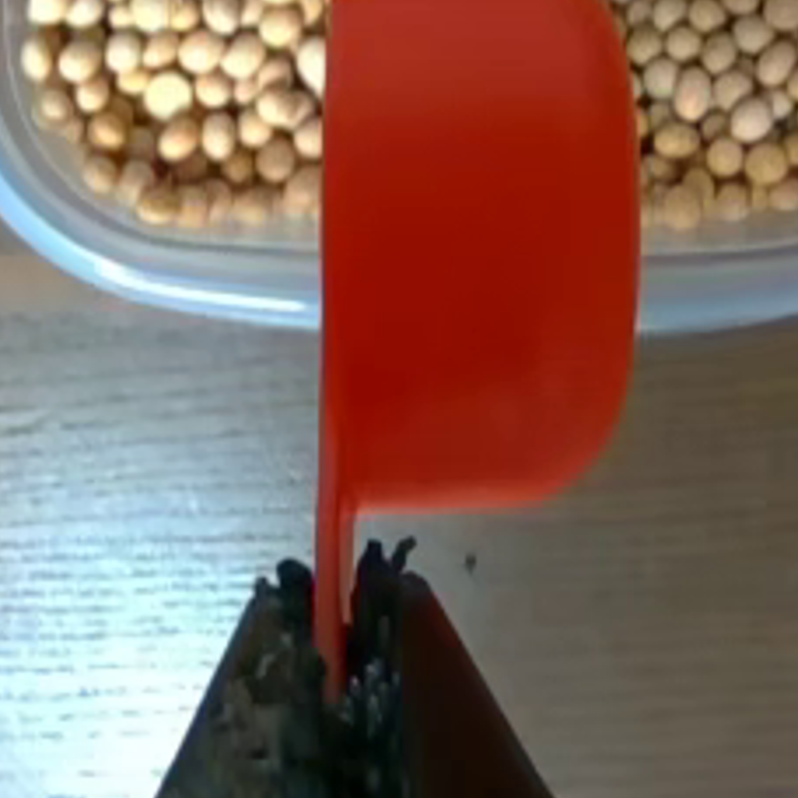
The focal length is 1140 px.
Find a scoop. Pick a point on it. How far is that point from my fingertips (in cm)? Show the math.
Where the fingertips would meet: pixel (305, 680), depth: about 9.5 cm
Scoop: pixel (477, 236), depth: about 9.0 cm
Ahead = object depth - fingertip depth = 9.0 - 9.5 = -0.5 cm
Right of the fingertips: about 1.4 cm
Down from the fingertips: about -3.7 cm
Straight-line distance = sqrt(ahead^2 + right^2 + down^2) = sqrt((-0.5)^2 + 1.4^2 + (-3.7)^2) = 4.0 cm
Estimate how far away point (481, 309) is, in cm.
9.1
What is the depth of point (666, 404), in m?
0.241
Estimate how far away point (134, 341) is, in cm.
24.1
